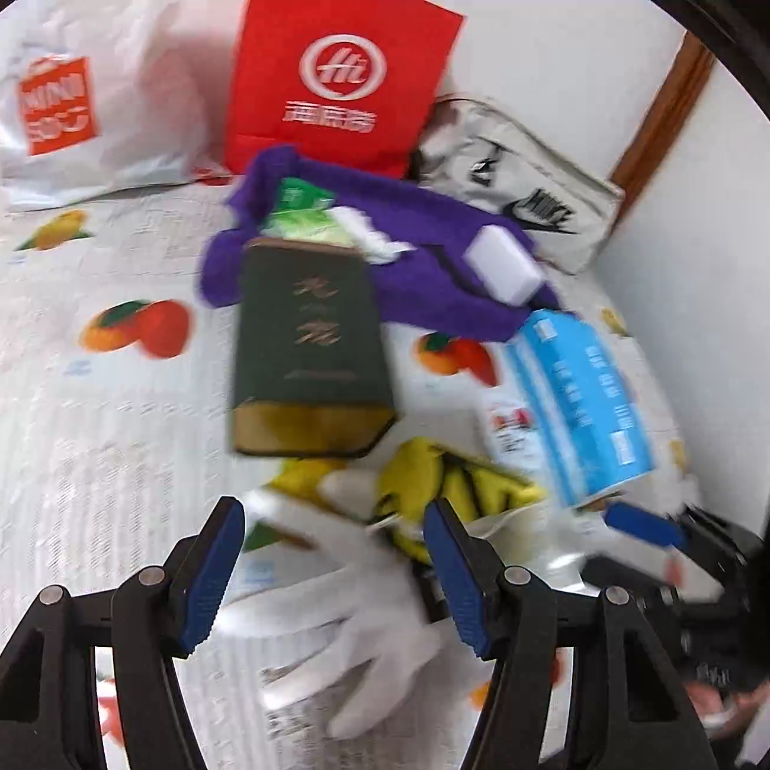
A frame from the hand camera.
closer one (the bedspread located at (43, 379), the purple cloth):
The bedspread
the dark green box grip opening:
7cm
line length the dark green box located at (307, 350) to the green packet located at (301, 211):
18cm
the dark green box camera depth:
17cm
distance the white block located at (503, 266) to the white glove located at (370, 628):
34cm
